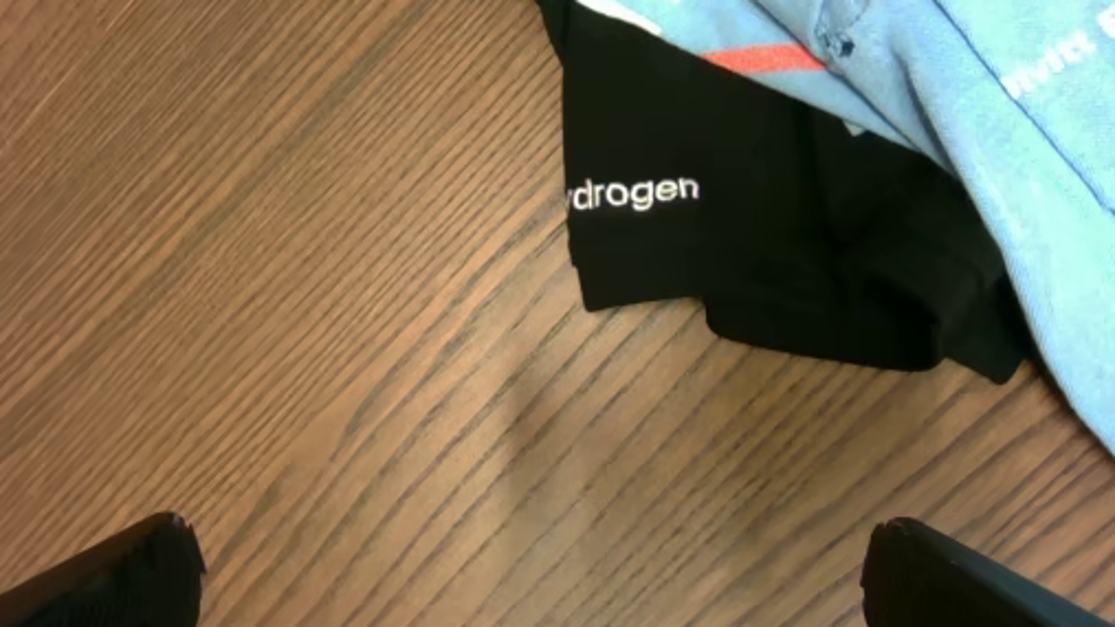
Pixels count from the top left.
**How much does the black garment at (812, 229) measure along its longest side?**
about 5.8 inches

**I'm about to grab the black garment at (812, 229). How wide is it?**
about 2.8 inches

